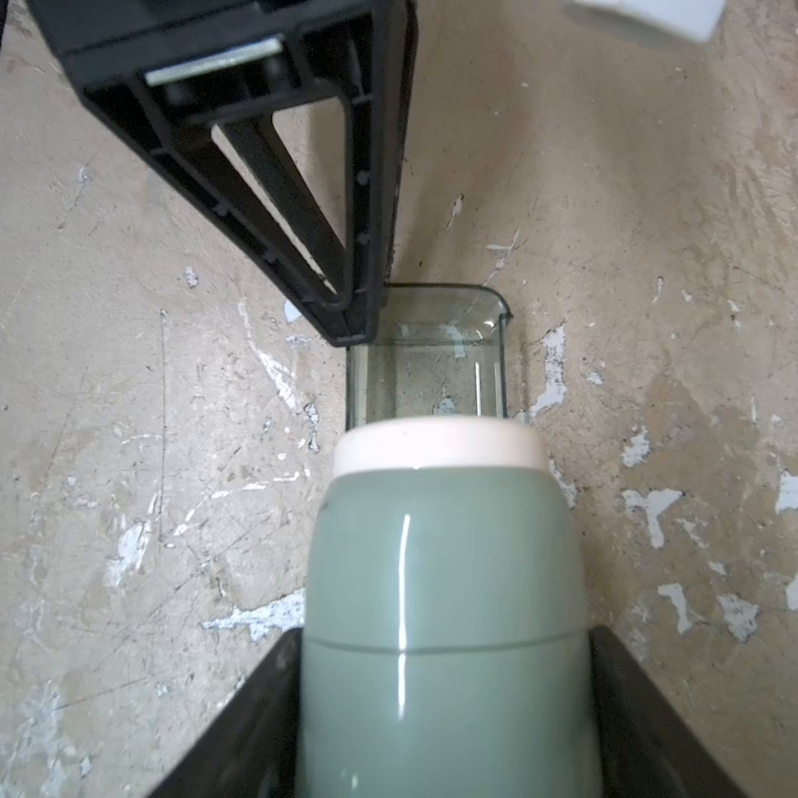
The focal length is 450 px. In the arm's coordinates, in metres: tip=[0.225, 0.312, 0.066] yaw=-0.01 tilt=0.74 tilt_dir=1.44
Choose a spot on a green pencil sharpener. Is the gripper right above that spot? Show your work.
Green pencil sharpener: pixel (446, 552)
Going straight down, the gripper lands at: (445, 653)
Gap right in the picture ~ -0.003 m
Gap up in the picture ~ 0.020 m
Picture right, in the arm's axes = (cos(yaw), sin(yaw)) = (cos(-0.01), sin(-0.01)) = (1.000, -0.010)
Picture up, in the arm's axes = (-sin(yaw), cos(yaw)) = (0.010, 1.000)
Move = gap right * picture right + gap up * picture up = -0.003 * (1.000, -0.010) + 0.020 * (0.010, 1.000) = (-0.003, 0.020) m
Goal = tip + move = (0.225, 0.312) + (-0.003, 0.020) = (0.222, 0.332) m
Distance to move = sqrt((-0.003)**2 + 0.020**2) = 0.02022 m
Lined up (within 0.02 m)? 0.02022 >= 0.02, so no
